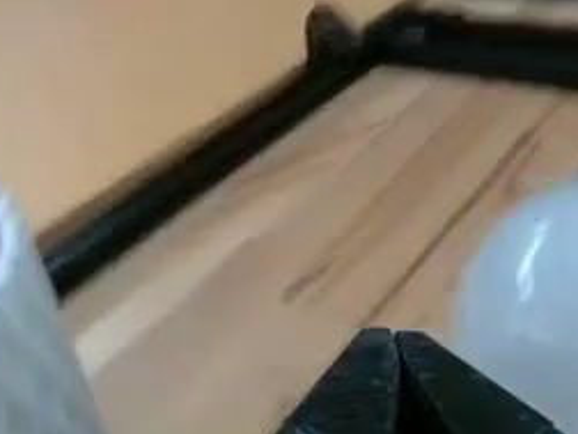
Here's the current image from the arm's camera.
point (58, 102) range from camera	611 mm
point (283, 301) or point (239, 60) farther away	point (239, 60)
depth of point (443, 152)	445 mm
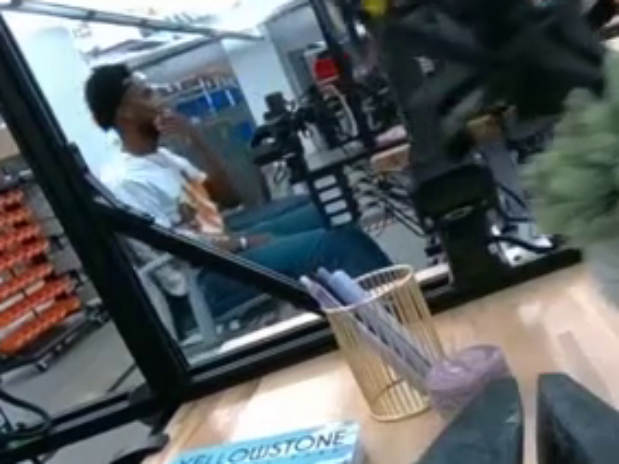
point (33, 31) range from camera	4517 mm
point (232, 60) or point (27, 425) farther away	point (232, 60)
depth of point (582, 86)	377 mm
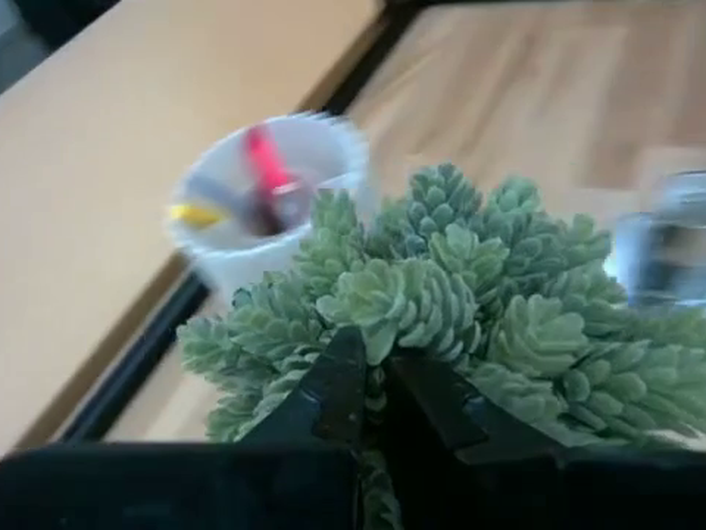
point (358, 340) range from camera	96 mm
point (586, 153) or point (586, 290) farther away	point (586, 153)
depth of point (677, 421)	105 mm
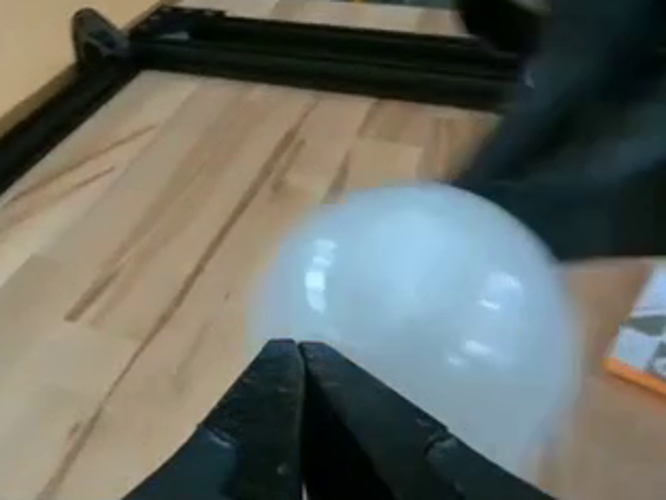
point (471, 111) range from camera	478 mm
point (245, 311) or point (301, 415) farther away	point (245, 311)
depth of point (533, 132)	165 mm
